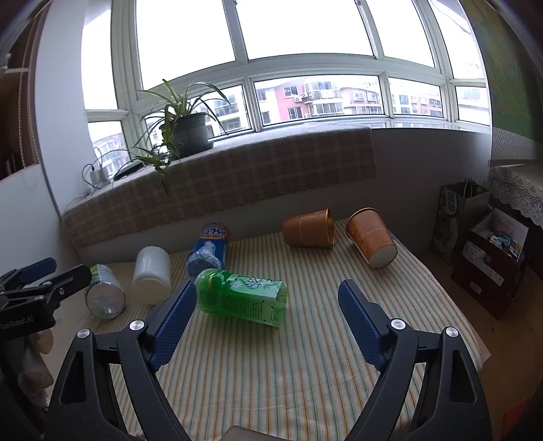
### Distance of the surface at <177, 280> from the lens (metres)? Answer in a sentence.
The z-distance from the camera to the surface at <177, 280> is 0.357 metres.

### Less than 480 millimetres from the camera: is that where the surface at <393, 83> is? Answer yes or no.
No

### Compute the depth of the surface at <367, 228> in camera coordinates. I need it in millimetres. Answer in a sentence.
The estimated depth of the surface at <367, 228> from the camera is 292 millimetres.

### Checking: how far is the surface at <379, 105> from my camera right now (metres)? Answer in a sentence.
Along the camera's viewing axis, the surface at <379, 105> is 1.040 metres out.

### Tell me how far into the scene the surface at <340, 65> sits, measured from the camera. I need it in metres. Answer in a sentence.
Looking through the camera, the surface at <340, 65> is about 0.889 metres away.

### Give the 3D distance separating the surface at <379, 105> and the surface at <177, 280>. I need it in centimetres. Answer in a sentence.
distance from the surface at <379, 105> to the surface at <177, 280> is roughly 142.3 centimetres

